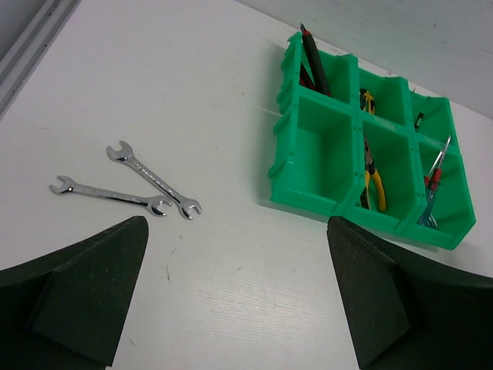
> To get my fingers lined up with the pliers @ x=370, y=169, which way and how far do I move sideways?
Something like 217 mm to the right.
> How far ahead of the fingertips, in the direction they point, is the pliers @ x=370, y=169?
Estimated 270 mm.
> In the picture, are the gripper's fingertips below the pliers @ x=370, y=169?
Yes.
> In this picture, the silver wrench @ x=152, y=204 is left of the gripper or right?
Left, judging by the image.
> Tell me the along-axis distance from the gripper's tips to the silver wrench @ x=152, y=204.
That'd be 158 mm.
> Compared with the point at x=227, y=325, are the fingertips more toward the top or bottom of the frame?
The fingertips are closer to the top edge than the point at x=227, y=325.
